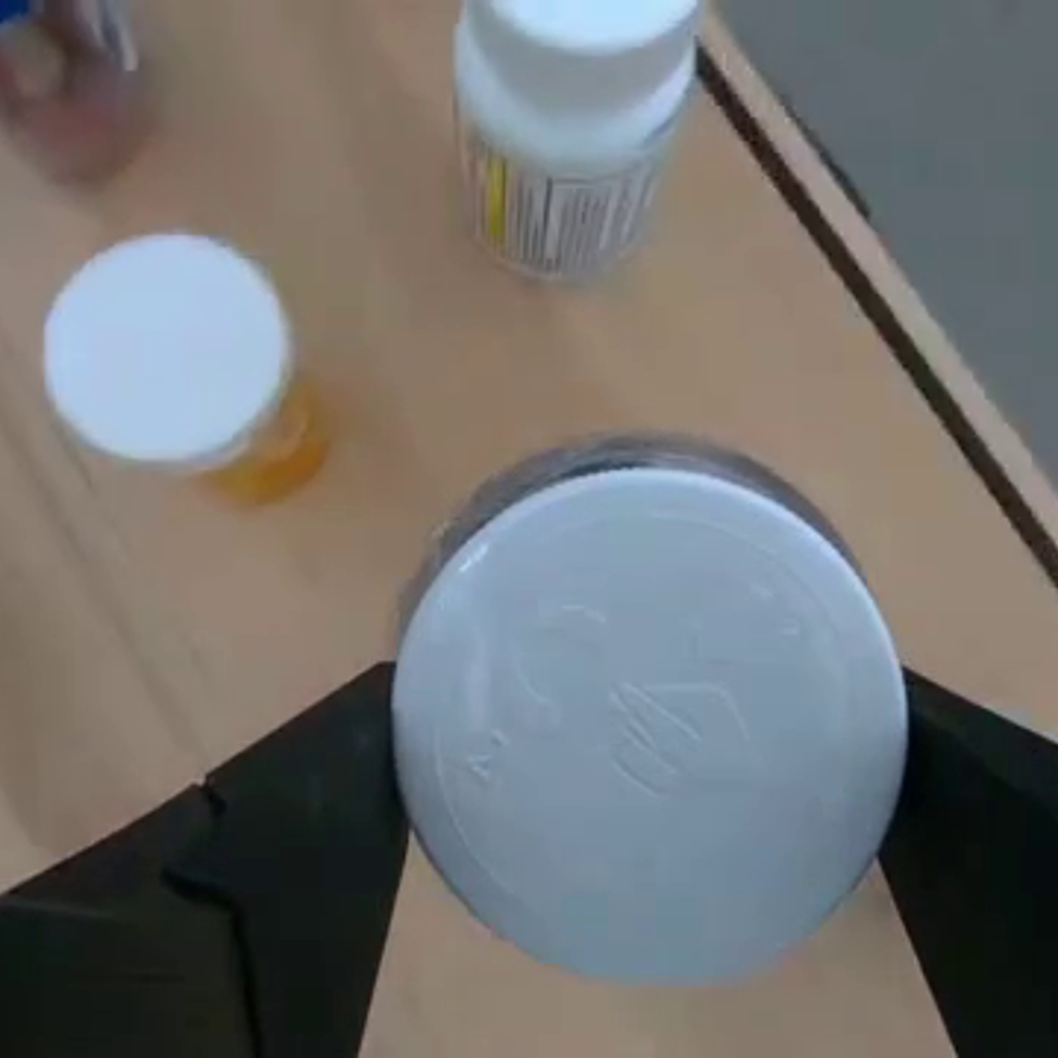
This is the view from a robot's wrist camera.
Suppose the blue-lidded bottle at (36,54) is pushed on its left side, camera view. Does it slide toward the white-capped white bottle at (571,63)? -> yes
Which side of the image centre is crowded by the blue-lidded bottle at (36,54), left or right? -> left
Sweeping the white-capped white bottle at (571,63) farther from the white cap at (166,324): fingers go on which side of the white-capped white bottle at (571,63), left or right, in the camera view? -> left
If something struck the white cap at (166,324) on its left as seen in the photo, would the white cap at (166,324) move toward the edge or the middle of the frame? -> the middle
